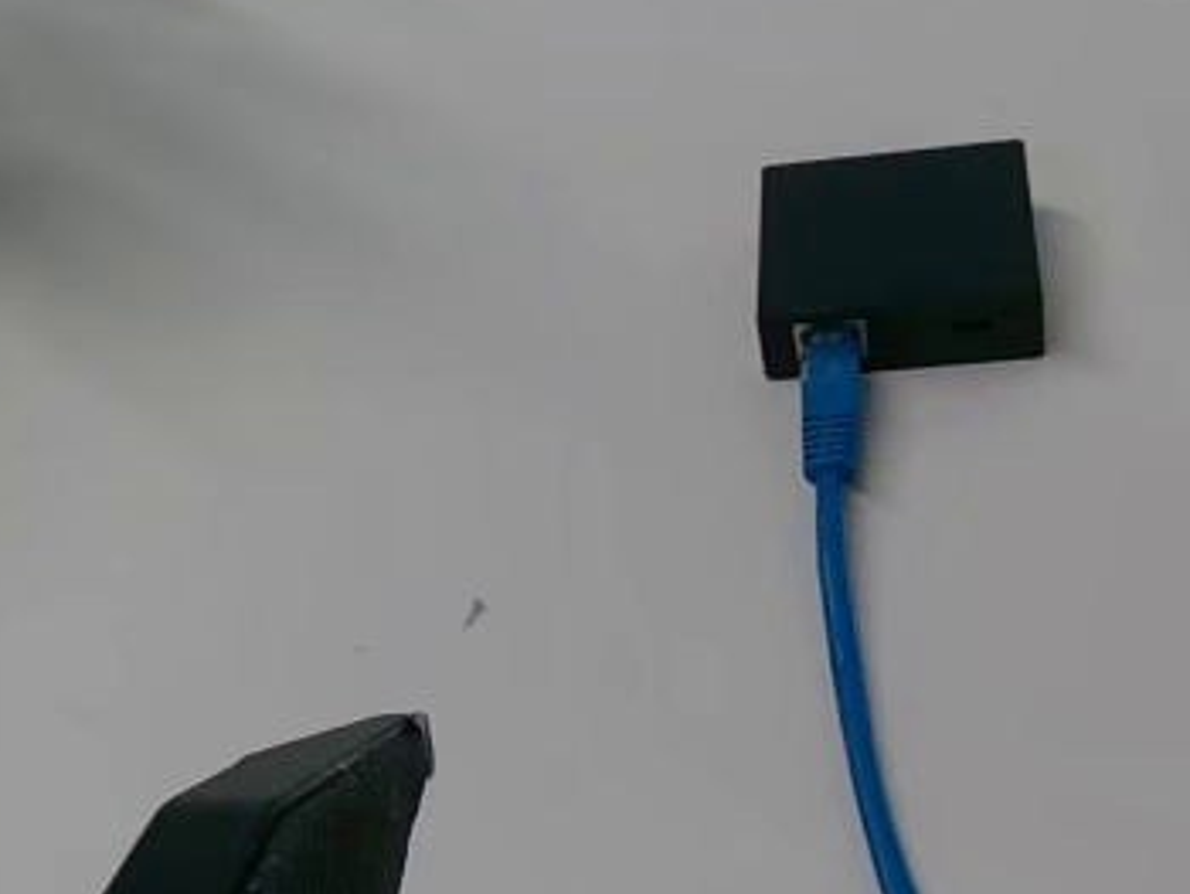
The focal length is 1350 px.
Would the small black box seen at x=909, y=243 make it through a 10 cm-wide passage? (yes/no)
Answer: yes
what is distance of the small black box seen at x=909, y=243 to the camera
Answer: roughly 254 mm
